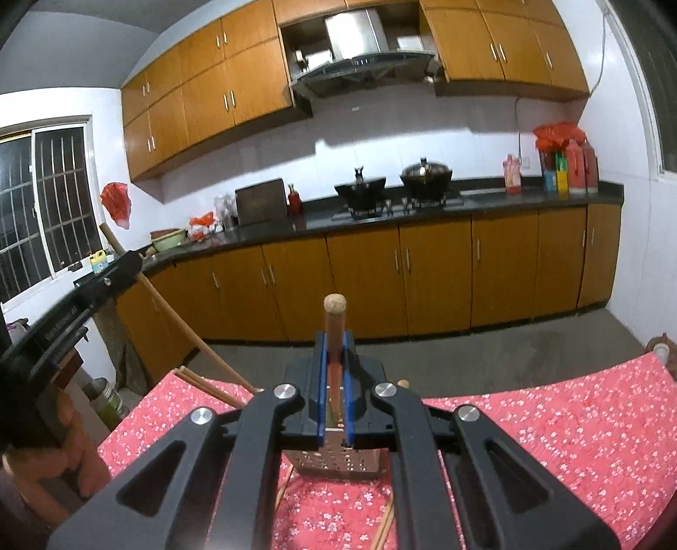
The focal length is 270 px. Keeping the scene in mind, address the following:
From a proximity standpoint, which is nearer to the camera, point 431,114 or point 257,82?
point 257,82

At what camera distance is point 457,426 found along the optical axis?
0.202 ft

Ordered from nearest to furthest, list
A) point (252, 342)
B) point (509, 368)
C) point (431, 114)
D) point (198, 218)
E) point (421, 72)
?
point (509, 368) → point (421, 72) → point (431, 114) → point (252, 342) → point (198, 218)

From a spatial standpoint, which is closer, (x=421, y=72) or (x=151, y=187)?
(x=421, y=72)

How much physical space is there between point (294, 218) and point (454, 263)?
1.054 meters

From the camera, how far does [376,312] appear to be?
1.497 meters

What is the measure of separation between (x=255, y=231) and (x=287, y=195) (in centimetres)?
40.4

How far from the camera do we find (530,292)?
1.264 meters

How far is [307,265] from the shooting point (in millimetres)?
1455

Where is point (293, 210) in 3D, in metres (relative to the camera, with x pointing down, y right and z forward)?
(-0.461, -0.318, 1.870)

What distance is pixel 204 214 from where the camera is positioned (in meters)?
2.097

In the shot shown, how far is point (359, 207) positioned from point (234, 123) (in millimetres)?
960

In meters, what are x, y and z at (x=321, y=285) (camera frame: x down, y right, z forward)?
(0.059, -0.094, 1.490)

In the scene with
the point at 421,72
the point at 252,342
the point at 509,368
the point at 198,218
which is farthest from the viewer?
the point at 198,218

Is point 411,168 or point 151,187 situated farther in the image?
point 151,187

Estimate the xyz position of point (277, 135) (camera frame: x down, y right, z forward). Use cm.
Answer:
(-102.2, -44.6, 175.1)

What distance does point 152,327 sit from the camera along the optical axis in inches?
55.18

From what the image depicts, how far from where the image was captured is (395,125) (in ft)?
5.178

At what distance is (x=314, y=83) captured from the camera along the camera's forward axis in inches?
50.05

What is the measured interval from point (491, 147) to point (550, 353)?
1.363m

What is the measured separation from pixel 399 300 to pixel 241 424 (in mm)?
1429

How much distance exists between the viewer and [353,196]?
4.831 ft

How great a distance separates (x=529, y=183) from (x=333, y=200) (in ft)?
4.775
